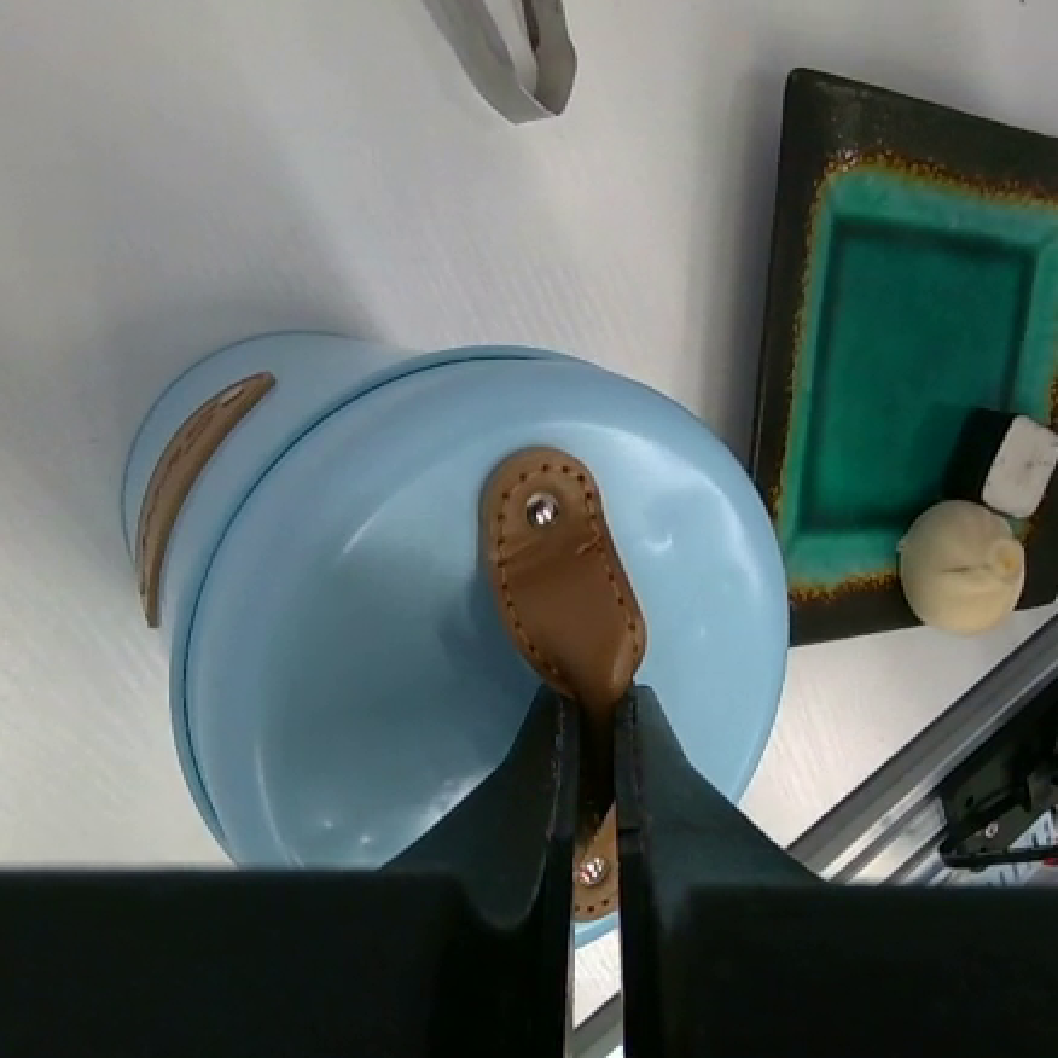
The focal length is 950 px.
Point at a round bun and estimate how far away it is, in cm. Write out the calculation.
Location: (960, 554)
Edge pixels: (961, 501), (961, 634)
Apparent size = 634 - 501 = 133 px
True size ≈ 5.7 cm
Depth = focal length * true size / apparent size = 950 * 5.7 / 133 = 40.7 cm
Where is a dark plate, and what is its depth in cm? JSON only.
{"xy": [948, 245], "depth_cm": 38.3}
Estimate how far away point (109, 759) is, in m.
0.280
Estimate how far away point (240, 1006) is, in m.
0.031
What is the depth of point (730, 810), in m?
0.093
